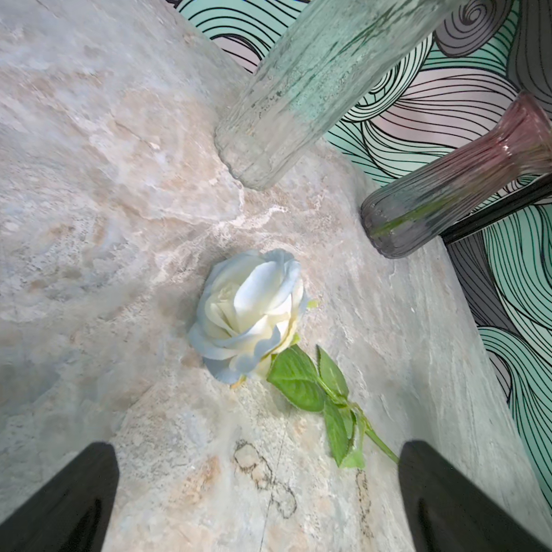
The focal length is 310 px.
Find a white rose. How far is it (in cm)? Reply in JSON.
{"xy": [252, 303], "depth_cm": 18.1}
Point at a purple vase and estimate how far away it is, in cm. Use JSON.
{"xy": [411, 209], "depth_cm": 42.4}
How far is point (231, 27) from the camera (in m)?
0.396
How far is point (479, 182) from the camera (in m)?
0.379
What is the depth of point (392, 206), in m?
0.434
